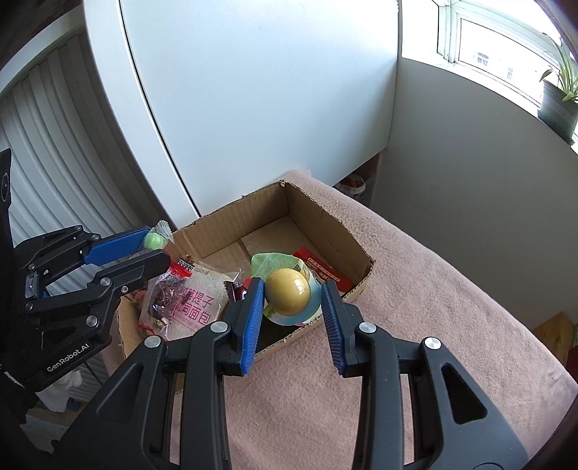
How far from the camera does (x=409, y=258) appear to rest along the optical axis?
0.259 meters

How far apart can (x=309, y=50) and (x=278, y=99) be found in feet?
0.356

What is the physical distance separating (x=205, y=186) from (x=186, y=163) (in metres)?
0.050

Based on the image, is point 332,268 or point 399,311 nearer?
point 399,311

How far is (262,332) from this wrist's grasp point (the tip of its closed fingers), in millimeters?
118

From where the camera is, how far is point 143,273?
0.111 metres

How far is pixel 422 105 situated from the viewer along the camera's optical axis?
0.478 meters

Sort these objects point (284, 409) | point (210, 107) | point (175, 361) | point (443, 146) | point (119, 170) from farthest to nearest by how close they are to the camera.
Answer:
1. point (443, 146)
2. point (119, 170)
3. point (210, 107)
4. point (284, 409)
5. point (175, 361)

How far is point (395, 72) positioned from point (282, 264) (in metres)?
0.651

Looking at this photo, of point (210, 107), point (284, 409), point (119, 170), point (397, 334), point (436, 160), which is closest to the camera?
point (284, 409)

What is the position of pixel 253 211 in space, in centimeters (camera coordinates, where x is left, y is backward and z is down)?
(4.8, -28.8, -2.2)

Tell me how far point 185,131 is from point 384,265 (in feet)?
0.988

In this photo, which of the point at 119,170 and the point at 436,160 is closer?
the point at 119,170

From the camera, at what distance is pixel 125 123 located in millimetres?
171

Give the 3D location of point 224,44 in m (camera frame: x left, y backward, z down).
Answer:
(0.081, -0.196, -0.227)

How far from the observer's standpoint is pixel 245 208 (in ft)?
0.912

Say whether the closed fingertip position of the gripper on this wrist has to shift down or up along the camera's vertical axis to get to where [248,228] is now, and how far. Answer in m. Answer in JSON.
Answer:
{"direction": "up", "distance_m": 0.036}

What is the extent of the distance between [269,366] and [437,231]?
748 mm

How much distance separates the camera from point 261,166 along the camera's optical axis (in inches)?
14.32

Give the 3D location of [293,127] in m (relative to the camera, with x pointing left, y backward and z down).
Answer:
(-0.005, -0.360, -0.175)

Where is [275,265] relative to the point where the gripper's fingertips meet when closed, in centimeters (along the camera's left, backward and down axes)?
(1.0, -0.6, -1.3)

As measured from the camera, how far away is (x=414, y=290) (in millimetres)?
230

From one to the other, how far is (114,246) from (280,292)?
4.75 inches

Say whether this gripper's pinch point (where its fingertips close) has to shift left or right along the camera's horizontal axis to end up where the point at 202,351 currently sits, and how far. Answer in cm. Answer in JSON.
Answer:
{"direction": "left", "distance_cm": 3.1}

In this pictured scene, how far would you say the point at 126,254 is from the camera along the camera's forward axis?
13.0 centimetres

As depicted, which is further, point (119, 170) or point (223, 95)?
point (119, 170)

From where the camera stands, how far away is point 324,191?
34.7cm
